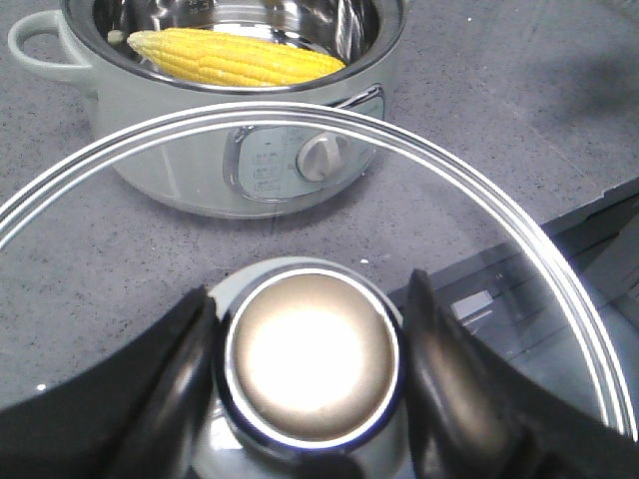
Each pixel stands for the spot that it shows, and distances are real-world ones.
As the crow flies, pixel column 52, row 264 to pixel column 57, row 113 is 6.7 in.
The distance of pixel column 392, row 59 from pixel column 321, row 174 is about 3.7 in.
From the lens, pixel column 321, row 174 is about 13.0 in away.
